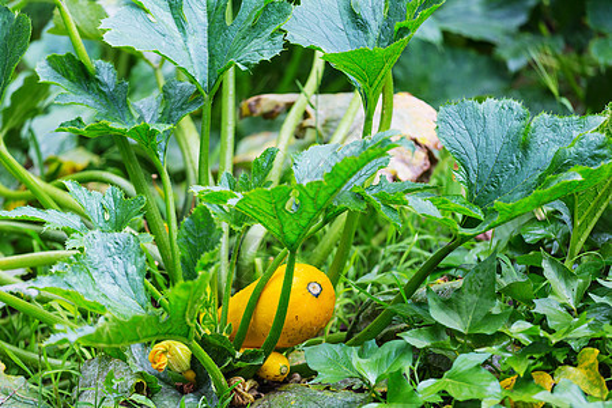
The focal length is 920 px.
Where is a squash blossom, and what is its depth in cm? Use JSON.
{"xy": [170, 357], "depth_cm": 122.7}
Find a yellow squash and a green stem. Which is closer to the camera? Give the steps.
Yellow squash: at (298, 310), depth ≈ 124.6 cm
Green stem: at (150, 201), depth ≈ 137.1 cm
Compare the depths: 124.6 < 137.1
Answer: yellow squash
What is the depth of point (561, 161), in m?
1.14
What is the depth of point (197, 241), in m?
1.10
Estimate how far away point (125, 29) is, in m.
1.26
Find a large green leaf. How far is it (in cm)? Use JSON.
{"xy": [117, 104], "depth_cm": 134.1}
